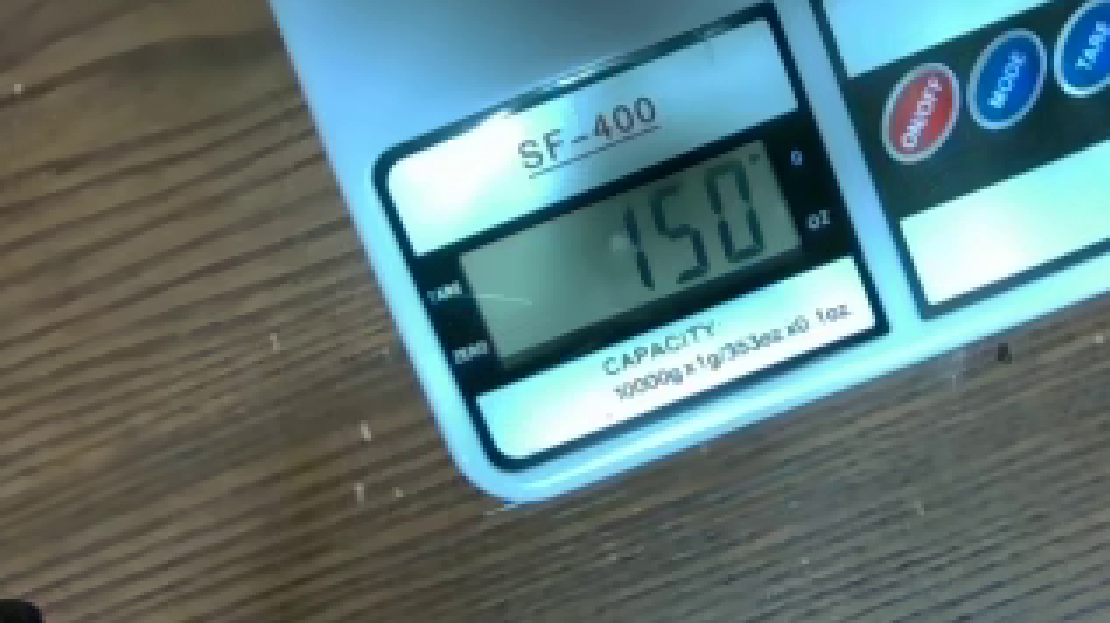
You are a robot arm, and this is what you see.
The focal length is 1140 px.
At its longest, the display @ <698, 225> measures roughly 2 inches.
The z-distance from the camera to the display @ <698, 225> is 7 inches.
